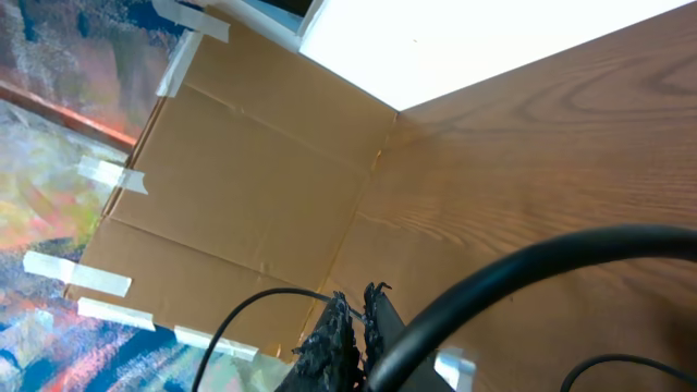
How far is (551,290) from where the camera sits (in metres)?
0.411

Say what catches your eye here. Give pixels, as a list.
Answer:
- thin black cable [248, 299]
- thick black arm cable [523, 277]

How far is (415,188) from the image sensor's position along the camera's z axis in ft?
2.608

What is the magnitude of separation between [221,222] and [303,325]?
37.9 cm

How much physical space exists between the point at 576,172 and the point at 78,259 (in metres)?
1.030

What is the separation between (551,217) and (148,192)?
87.1cm

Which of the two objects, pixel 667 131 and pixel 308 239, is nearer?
pixel 667 131

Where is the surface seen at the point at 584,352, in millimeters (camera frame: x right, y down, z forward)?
(242, 160, 354)

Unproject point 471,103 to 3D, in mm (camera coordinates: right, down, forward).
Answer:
(263, -189, 739)

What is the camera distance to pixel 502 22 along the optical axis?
0.568 metres

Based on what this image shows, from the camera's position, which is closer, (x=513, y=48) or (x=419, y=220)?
(x=513, y=48)

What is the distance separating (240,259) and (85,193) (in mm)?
400

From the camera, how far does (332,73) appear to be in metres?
1.018

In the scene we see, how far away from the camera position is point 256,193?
3.158ft

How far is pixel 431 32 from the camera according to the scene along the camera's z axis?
0.671 metres

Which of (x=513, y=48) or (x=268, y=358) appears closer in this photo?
(x=513, y=48)

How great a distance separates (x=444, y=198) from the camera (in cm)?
68.0

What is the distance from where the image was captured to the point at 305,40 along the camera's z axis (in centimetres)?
92.4
